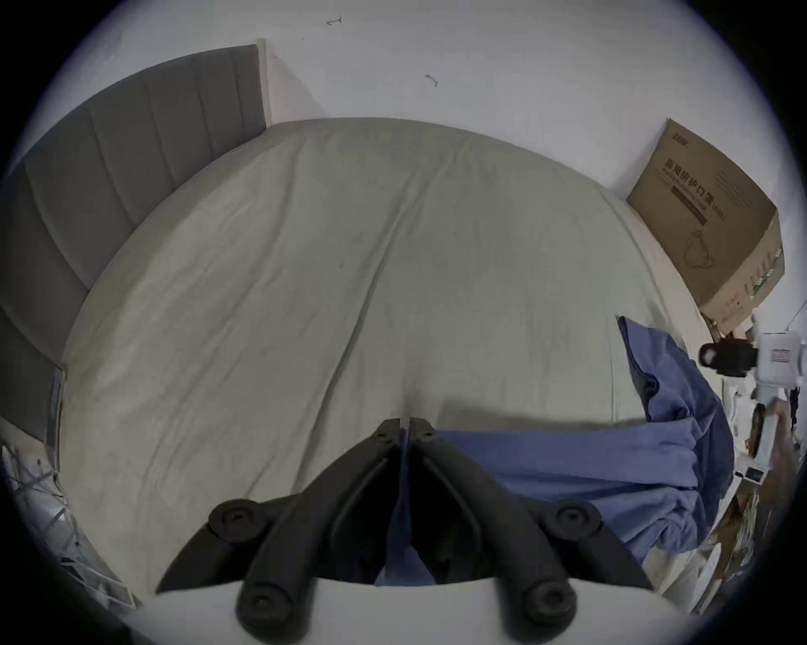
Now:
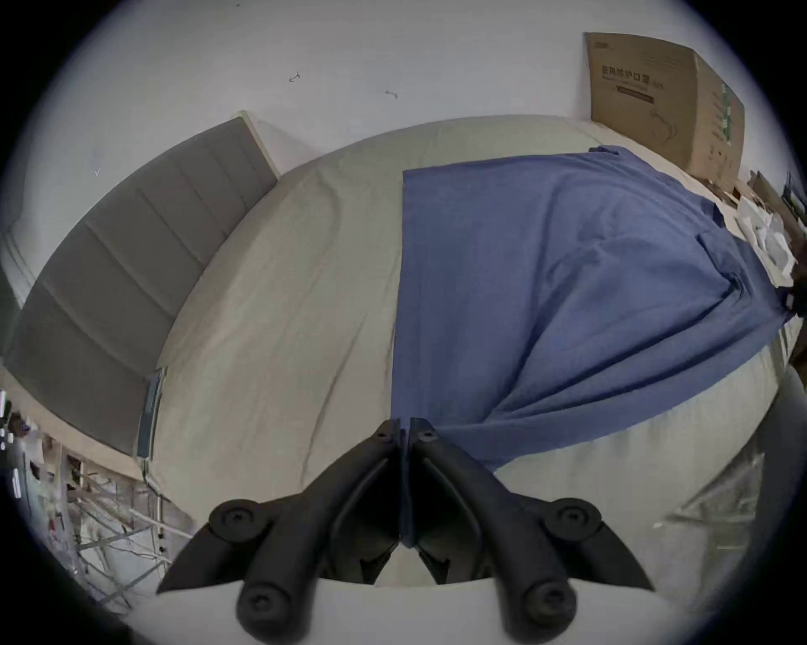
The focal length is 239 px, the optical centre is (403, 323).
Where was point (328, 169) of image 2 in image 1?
[314, 142]
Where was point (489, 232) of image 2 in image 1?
[458, 420]
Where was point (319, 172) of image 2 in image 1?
[303, 142]
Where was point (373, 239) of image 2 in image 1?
[287, 342]
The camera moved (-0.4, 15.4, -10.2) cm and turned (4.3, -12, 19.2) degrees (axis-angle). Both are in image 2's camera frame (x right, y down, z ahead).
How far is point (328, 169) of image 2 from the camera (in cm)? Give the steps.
In image 1: (314, 142)
Lens distortion: too large to triangulate
Depth ≈ 59.3 cm
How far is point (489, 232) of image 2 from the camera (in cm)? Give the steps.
In image 1: (458, 420)
Lens distortion: too large to triangulate
Depth ≈ 23.7 cm
